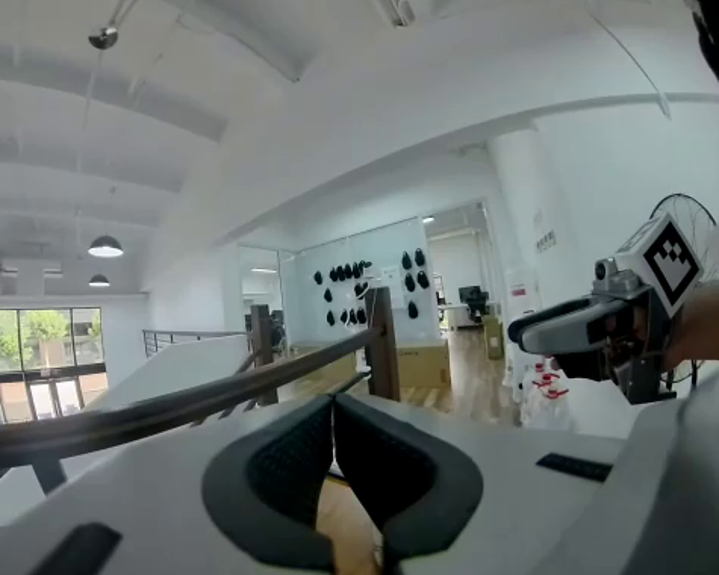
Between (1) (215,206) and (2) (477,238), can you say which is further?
(2) (477,238)

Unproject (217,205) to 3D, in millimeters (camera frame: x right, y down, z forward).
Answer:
(-1717, -1022, 2374)

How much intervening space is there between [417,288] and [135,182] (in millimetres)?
4591

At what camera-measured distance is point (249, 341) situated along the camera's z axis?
222.4cm

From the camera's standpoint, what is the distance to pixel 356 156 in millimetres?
1504

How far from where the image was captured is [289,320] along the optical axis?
388.2 cm

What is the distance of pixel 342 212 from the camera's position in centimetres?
377.9

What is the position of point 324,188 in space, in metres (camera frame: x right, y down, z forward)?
(-0.266, -0.796, 1.723)

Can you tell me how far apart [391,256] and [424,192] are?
105.8cm

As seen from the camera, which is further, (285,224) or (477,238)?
(477,238)

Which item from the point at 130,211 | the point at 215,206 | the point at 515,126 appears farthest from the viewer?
the point at 130,211

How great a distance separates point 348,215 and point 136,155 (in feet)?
11.276

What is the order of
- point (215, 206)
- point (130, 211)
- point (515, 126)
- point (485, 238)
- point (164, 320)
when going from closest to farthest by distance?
point (515, 126)
point (215, 206)
point (130, 211)
point (164, 320)
point (485, 238)

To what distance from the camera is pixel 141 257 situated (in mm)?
4162

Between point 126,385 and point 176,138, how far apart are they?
3024mm

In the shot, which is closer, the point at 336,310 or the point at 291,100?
the point at 291,100

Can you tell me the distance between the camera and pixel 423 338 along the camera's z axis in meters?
3.195

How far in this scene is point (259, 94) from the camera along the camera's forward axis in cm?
197.8

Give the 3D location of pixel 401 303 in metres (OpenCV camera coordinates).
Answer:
(0.617, 0.231, 3.326)

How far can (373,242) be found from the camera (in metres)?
3.542

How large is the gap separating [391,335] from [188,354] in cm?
166.2

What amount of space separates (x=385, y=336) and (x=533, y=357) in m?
1.558

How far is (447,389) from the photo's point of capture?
2.574 metres
